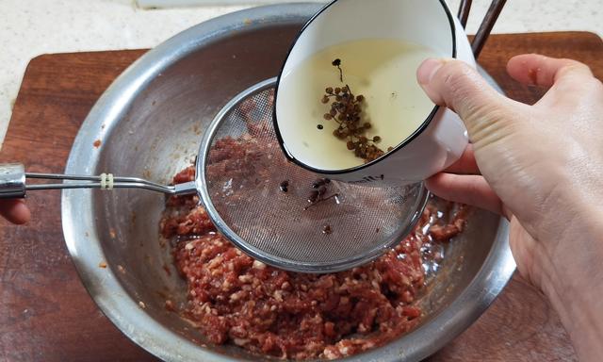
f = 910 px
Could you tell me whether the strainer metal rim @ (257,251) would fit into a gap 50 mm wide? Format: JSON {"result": false}
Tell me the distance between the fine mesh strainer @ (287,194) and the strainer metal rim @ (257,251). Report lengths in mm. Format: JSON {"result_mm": 48}
